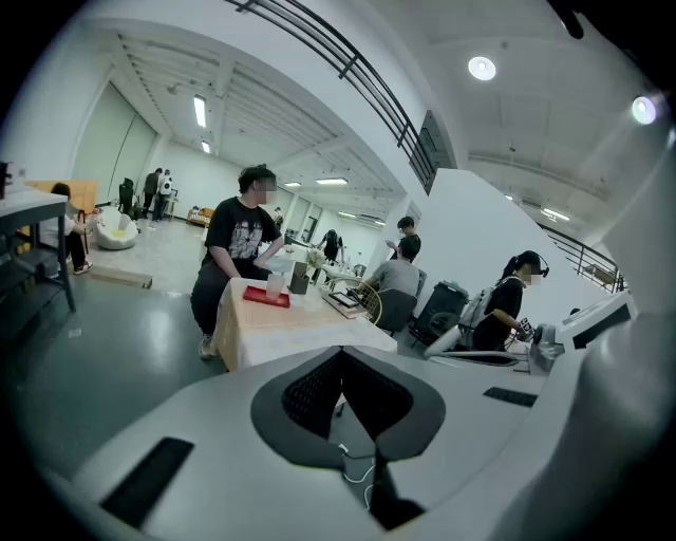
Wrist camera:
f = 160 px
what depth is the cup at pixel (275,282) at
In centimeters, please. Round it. The camera is 65 centimeters from the cup at pixel (275,282).
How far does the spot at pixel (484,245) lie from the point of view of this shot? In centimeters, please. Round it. The depth is 240 centimeters.
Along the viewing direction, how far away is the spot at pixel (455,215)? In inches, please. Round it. 112 inches from the camera.
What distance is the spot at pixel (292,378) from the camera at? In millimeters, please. I'd estimate 65 millimeters.
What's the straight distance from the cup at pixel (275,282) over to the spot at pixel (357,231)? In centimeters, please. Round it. Straight line: 553 centimeters.
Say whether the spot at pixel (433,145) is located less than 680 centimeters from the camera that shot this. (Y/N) Y
